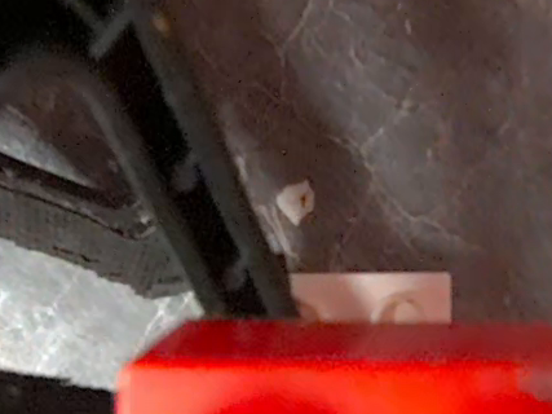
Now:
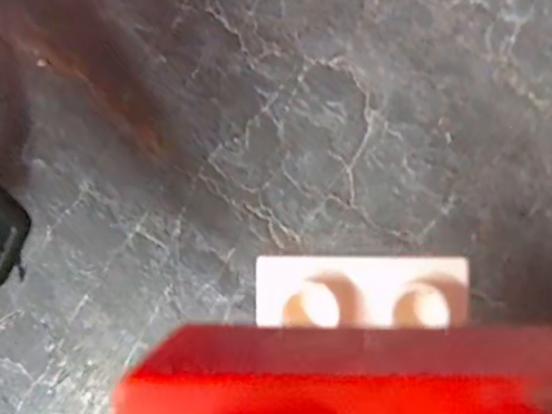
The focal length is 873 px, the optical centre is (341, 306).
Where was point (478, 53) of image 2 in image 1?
out of view
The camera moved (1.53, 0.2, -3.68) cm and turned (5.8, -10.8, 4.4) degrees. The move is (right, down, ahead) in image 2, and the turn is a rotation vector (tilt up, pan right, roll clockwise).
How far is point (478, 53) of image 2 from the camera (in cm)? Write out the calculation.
In image 1: out of view, so can't triangulate
Depth: about 19.6 cm
